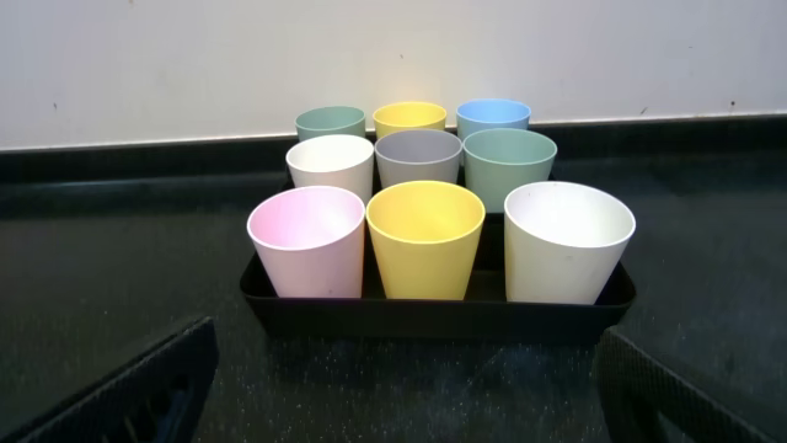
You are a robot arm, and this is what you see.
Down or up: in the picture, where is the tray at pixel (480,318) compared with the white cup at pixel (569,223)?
Down
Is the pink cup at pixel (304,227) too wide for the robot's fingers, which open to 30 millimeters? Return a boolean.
True
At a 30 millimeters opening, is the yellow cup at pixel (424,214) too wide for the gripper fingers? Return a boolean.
True
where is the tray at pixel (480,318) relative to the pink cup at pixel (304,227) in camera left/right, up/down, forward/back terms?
123 millimeters to the right, 61 millimeters down, 23 millimeters back
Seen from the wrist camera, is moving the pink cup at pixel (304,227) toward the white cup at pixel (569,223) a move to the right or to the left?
Right
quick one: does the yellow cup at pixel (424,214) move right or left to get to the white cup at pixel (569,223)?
Right
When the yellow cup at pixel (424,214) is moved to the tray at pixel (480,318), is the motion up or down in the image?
Down
